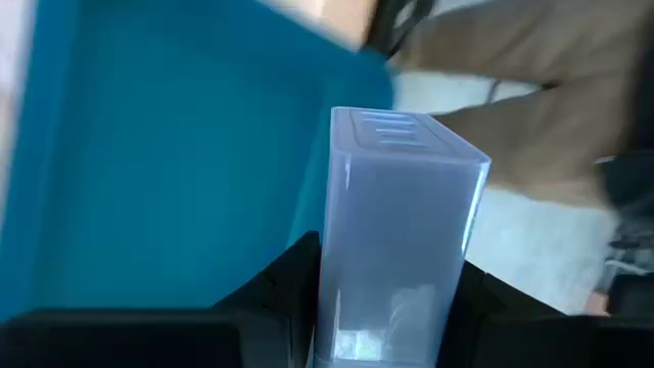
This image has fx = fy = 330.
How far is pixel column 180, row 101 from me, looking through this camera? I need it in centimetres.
20.5 cm
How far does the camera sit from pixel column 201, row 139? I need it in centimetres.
22.0 cm
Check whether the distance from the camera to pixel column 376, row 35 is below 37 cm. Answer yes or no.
yes
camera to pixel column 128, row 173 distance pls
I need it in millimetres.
199 mm
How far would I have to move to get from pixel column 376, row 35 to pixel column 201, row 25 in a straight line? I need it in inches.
5.8 in
